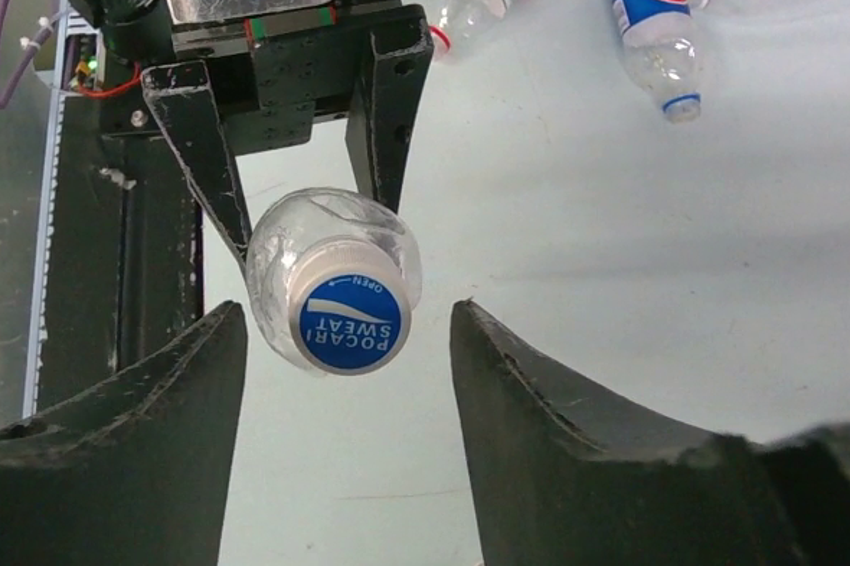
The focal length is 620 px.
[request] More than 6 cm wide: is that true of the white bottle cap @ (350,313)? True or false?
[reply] false
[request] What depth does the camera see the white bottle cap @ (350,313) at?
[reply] 147 mm
